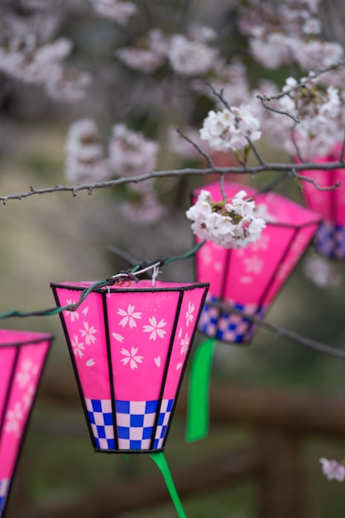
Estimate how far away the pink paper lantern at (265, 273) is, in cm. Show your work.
Edges: (276, 193), (217, 339)
True size ≈ 29.1 cm
Size in pixels = √((276 − 217)² + (339 − 193)²) = 157 px
Focal length ≈ 2140 px
Distance = focal length × true size ÷ size in pixels = 2140 × 29.1 ÷ 157 = 396.6 cm
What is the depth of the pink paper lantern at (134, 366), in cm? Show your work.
Edges: (132, 280), (131, 453)
True size ≈ 27.8 cm
Size in pixels = √((132 − 131)² + (453 − 280)²) = 173 px
Distance = focal length × true size ÷ size in pixels = 2140 × 27.8 ÷ 173 = 343.9 cm
